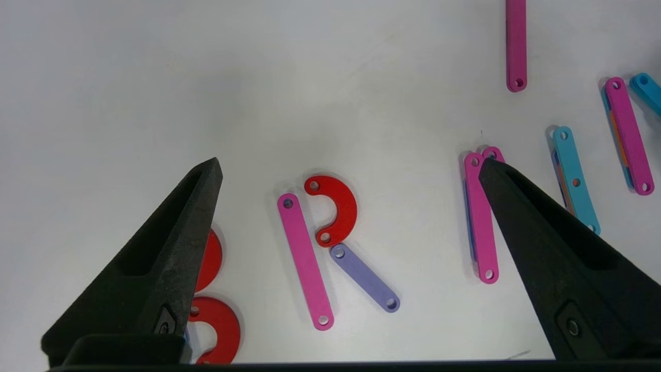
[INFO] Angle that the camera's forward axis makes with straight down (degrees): 6
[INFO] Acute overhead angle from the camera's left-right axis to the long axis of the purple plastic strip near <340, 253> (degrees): 45
